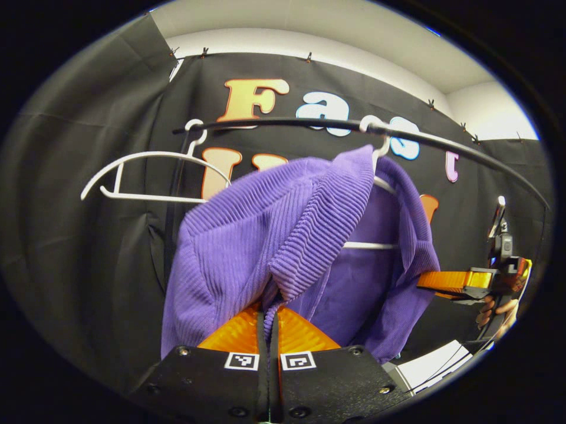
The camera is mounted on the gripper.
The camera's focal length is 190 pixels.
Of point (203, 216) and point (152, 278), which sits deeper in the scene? point (152, 278)
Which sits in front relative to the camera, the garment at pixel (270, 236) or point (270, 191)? garment at pixel (270, 236)
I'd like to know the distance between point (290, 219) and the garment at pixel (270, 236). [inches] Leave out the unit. 0.8
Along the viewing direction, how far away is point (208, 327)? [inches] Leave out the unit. 4.1
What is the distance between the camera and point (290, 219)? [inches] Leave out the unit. 5.2
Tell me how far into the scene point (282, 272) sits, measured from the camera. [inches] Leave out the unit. 4.4
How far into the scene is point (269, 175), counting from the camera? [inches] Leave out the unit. 6.3
